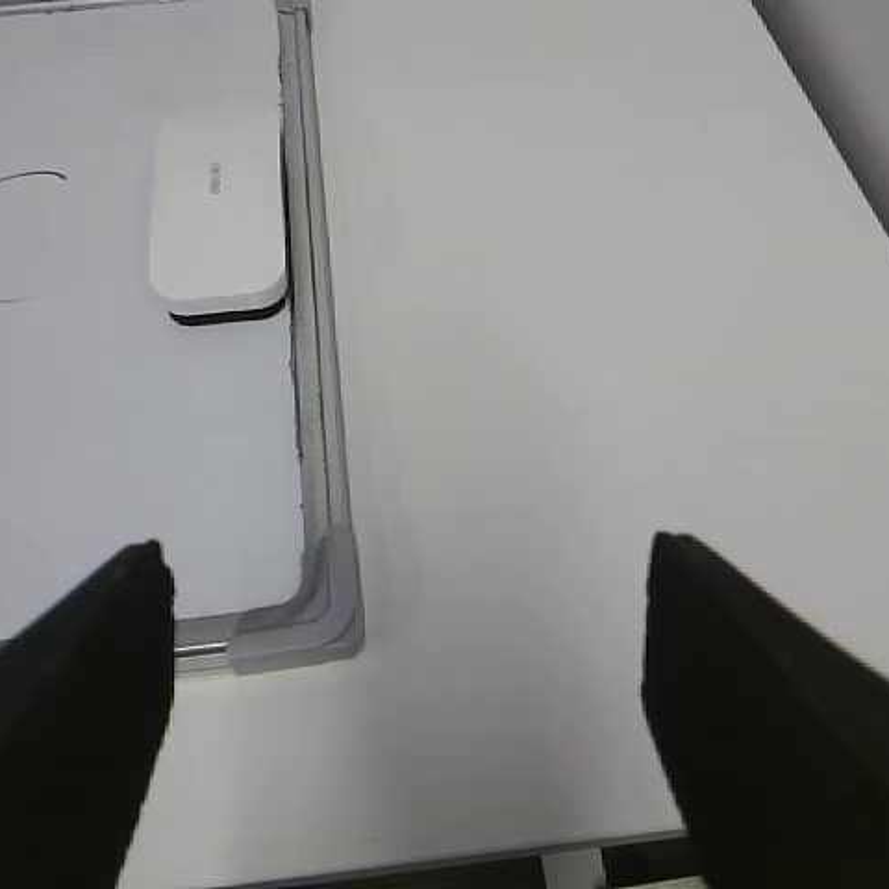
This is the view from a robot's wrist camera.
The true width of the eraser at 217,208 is 6.3 cm.
